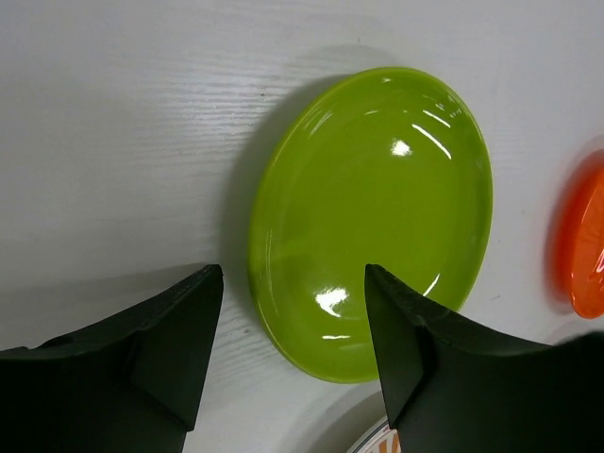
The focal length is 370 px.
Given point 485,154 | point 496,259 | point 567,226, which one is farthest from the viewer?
point 567,226

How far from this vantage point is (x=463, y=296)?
0.22 m

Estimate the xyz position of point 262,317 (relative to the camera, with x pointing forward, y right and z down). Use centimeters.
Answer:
(15.3, -1.7, 3.5)

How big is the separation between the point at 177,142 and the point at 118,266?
0.162 feet

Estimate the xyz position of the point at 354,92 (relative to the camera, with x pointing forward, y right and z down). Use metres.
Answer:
(0.154, 0.021, -0.058)

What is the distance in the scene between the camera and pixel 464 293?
0.718 feet

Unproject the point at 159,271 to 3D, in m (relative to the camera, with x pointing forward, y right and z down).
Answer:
(0.138, -0.055, 0.015)

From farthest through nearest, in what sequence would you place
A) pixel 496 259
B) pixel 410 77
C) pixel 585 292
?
pixel 585 292 → pixel 496 259 → pixel 410 77

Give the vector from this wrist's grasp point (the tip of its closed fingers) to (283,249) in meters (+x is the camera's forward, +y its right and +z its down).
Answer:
(0.012, -0.003, -0.008)

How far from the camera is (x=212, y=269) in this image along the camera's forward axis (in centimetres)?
14.0

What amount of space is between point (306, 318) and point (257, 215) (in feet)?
0.19

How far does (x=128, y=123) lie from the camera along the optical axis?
123 millimetres

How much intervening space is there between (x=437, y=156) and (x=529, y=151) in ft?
0.33

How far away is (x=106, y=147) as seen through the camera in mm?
121

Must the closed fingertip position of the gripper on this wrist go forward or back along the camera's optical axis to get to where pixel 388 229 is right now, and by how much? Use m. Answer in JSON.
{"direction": "forward", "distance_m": 0.041}

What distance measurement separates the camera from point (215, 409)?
163mm

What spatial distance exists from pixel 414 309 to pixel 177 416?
7.1cm

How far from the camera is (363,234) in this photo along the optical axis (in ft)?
0.60

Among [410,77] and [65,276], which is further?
[410,77]

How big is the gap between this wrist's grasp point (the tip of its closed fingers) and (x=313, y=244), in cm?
2.4

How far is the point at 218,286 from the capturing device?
146 mm

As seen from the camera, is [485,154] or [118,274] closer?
[118,274]

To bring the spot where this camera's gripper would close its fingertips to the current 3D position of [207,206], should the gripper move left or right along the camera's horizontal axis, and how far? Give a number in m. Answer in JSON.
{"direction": "left", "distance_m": 0.032}

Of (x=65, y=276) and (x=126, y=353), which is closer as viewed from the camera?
(x=126, y=353)

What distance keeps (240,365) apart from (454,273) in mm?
135

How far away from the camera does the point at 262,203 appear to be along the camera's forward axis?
14.5cm

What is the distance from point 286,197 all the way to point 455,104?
3.86 inches
